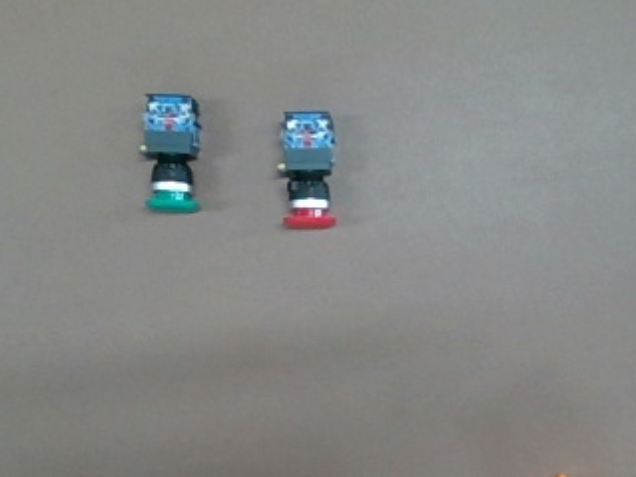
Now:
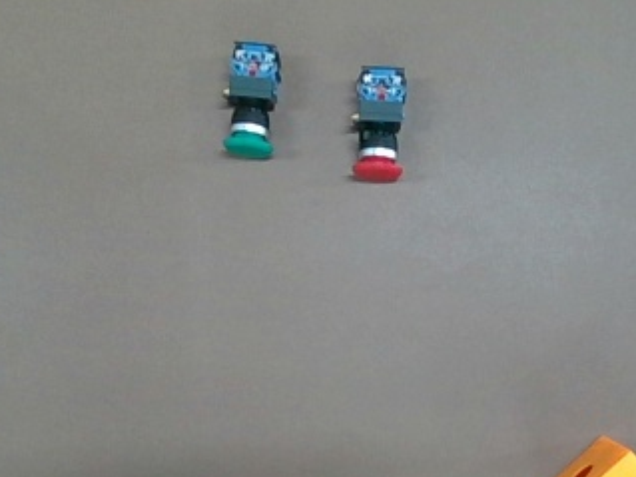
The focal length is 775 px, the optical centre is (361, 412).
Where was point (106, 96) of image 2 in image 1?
[19, 156]
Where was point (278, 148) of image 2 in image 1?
[203, 201]
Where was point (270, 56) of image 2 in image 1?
[185, 107]
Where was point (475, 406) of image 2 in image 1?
[430, 451]
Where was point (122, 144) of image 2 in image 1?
[41, 206]
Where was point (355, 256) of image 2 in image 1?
[295, 307]
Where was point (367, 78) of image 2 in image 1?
[291, 124]
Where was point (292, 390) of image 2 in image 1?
[241, 446]
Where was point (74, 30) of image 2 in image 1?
out of view
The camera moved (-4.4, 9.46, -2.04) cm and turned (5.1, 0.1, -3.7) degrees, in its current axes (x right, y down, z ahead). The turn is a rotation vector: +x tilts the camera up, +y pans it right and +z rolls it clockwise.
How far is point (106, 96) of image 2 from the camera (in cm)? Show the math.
Same point in image 1: (19, 156)
Lens distortion: small
Corrected for the turn = (19, 156) rotated by (-5.1, -0.1, 3.7) degrees = (41, 210)
Disparity in y = 210 - 96 = 114 px
Pixels from centre = 210 - 412 = -202 px
Depth = (focal length * move down - pixels from centre * move ahead) / disparity = (775 * 9.46 - (-202) * (-2.04)) / 114 = (7331.5 - 412.08) / 114 = 6919.42 / 114 = 60.7 cm
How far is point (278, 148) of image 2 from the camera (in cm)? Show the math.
Same point in image 1: (203, 201)
Lens distortion: small
Corrected for the turn = (203, 201) rotated by (-5.1, -0.1, 3.7) degrees = (216, 264)
Disparity in y = 264 - 148 = 116 px
Pixels from centre = 264 - 412 = -148 px
Depth = (focal length * move down - pixels from centre * move ahead) / disparity = (775 * 9.46 - (-148) * (-2.04)) / 116 = (7331.5 - 301.92) / 116 = 7029.58 / 116 = 60.6 cm
